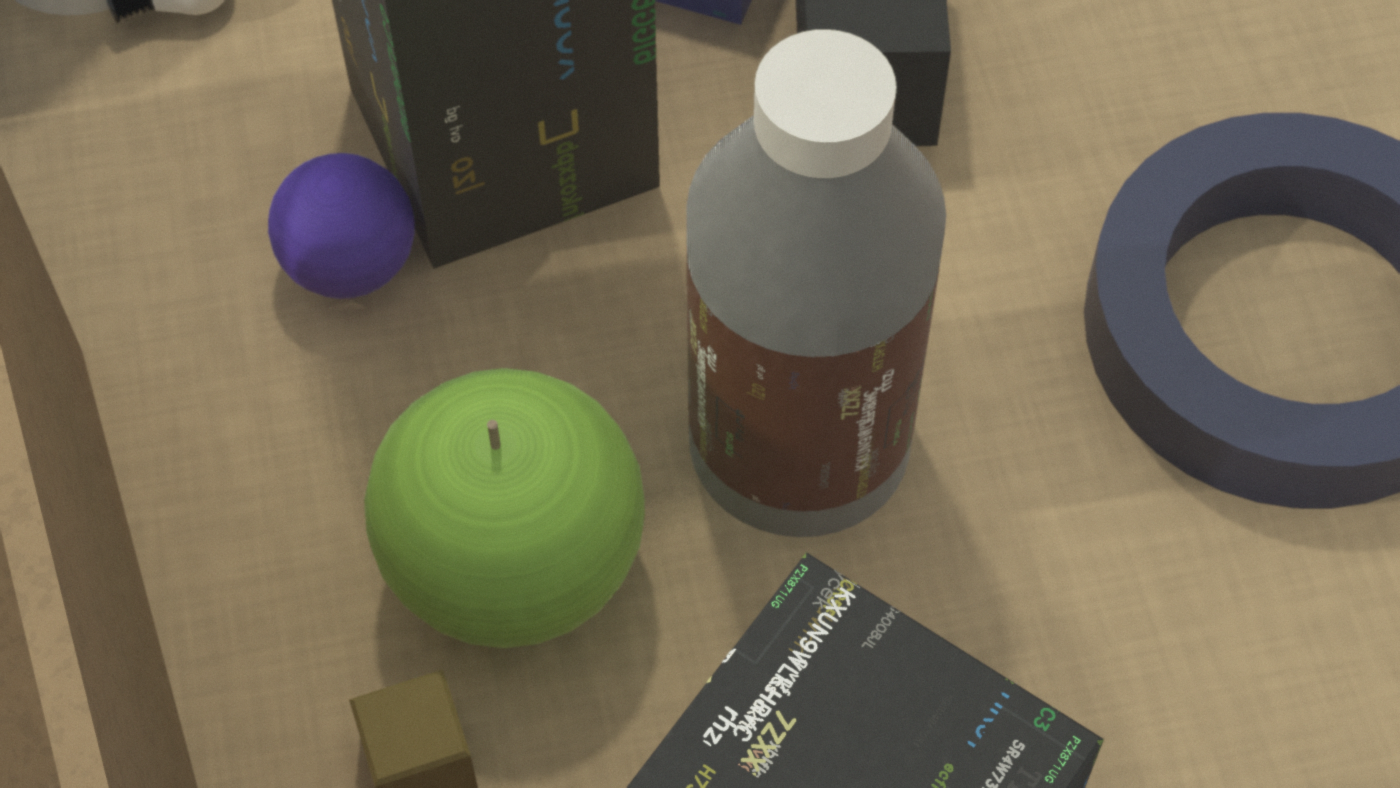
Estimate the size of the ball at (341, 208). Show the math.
True size ≈ 3.9 cm
Endpoints: (341, 153), (341, 298)
Size in pixels = 298 - 153 = 145 px
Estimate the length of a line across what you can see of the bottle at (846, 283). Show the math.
True size ≈ 5.8 cm
Endpoints: (687, 283), (936, 283)
Size in pixels = 936 - 687 = 249 px
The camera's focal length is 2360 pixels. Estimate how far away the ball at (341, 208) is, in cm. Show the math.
Depth = focal length × true size / size in pixels = 2360 × 3.9 / 145 = 63.5 cm
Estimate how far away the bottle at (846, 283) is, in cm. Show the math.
Depth = focal length × true size / size in pixels = 2360 × 5.8 / 249 = 55.0 cm
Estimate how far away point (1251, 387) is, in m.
0.617
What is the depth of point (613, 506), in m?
0.569
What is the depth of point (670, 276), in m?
0.663
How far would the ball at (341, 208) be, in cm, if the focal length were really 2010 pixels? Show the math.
Depth = focal length × true size / size in pixels = 2010 × 3.9 / 145 = 54.1 cm
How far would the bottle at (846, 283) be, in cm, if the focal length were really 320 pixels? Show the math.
Depth = focal length × true size / size in pixels = 320 × 5.8 / 249 = 7.5 cm
